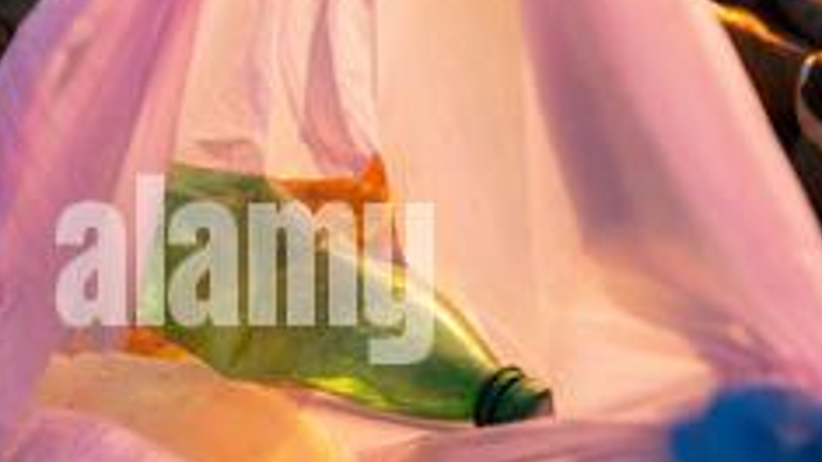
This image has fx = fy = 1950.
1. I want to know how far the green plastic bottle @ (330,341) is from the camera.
96.9 cm from the camera.
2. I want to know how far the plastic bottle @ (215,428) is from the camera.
93.0 cm from the camera.
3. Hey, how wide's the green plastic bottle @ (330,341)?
Approximately 6.9 cm.
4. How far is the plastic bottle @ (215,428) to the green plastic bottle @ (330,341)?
approx 8.0 cm
